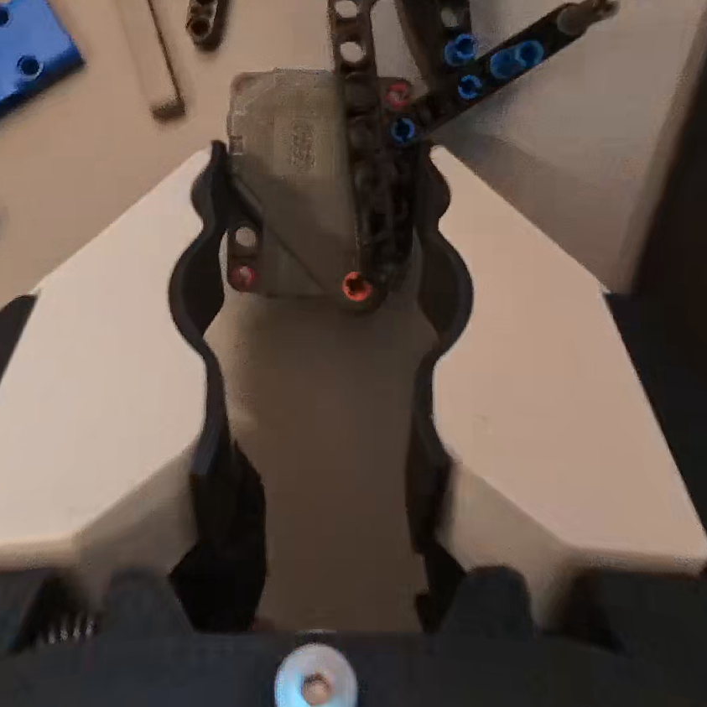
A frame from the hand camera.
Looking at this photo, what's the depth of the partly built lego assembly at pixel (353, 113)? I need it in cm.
It's 12.6cm away.
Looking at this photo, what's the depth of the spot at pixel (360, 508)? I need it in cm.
It's 17.2cm away.
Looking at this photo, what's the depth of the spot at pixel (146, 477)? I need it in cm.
It's 7.1cm away.
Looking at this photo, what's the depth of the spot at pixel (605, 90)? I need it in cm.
It's 16.6cm away.
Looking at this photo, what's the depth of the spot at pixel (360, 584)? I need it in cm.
It's 17.3cm away.
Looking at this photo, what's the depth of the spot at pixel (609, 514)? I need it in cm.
It's 7.1cm away.
